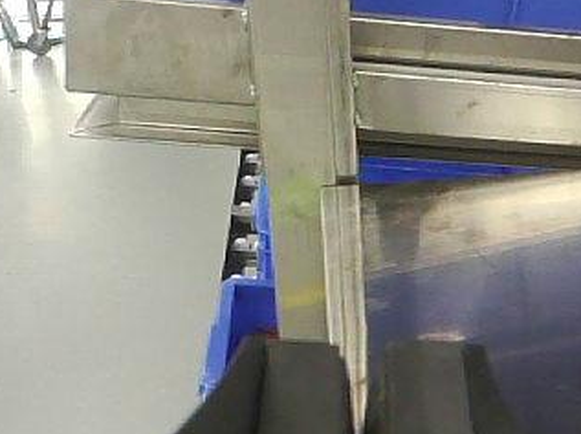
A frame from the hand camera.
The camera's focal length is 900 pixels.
Prompt: am i right that the spot at pixel <109, 231> is further from camera than the spot at pixel <13, 411>
1. Yes
2. No
Response: 1.

Prompt: What distance is the spot at pixel <477, 43> from the camera at?
1. 0.21m
2. 0.36m
3. 0.60m
Response: 3.

Prompt: Between the spot at pixel <162, 354> and the spot at pixel <526, 171>, what's closest to the camera?
1. the spot at pixel <162, 354>
2. the spot at pixel <526, 171>
Response: 2.

Prompt: what is distance of the spot at pixel <259, 433> to the camera
1. 0.06m
2. 0.10m
3. 0.03m
Response: 2.

Prompt: Need depth of the spot at pixel <121, 361> from the camera.
1. 2.65m
2. 1.73m
Response: 2.

Prompt: How far off is the spot at pixel <162, 354> from the spot at pixel <259, 433>?
1. 3.67m
2. 0.36m
3. 0.78m
4. 1.69m
Response: 4.

